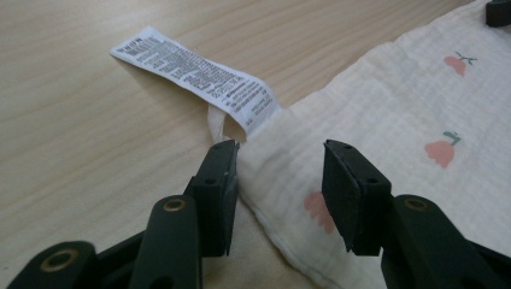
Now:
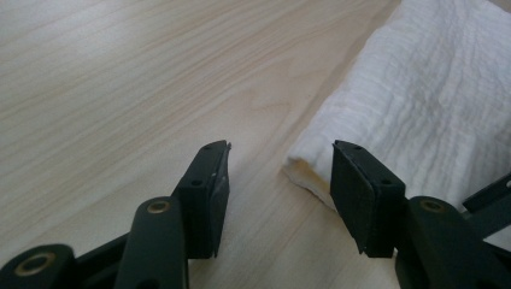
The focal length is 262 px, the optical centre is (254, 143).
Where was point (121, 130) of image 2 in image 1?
hidden
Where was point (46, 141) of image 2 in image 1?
[141, 198]
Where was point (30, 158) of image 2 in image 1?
[125, 218]
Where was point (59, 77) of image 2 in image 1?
[154, 119]
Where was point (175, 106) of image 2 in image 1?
[276, 162]
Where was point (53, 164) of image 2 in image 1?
hidden
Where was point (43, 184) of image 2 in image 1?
hidden
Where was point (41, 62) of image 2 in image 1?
[135, 99]
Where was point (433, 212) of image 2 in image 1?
on the gripper
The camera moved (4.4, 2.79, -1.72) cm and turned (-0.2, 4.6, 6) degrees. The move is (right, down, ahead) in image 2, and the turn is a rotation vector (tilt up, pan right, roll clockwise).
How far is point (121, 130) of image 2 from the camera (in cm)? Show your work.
Match in image 1: hidden, so can't triangulate
Depth ≈ 12.8 cm
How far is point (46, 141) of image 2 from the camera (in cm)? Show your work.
Match in image 1: (141, 198)
Lens distortion: small
Corrected for the turn = (141, 198) rotated by (0.2, -4.6, -6) degrees = (122, 212)
Disparity in x = 122 - 46 = 76 px
Pixels from centre = 122 - 254 = -132 px
Depth = (focal length · move right - pixels from centre · move ahead) / disparity = (262 · 4.4 - (-132) · (-1.72)) / 76 = (1152.8 - 227.04) / 76 = 925.76 / 76 = 12.2 cm
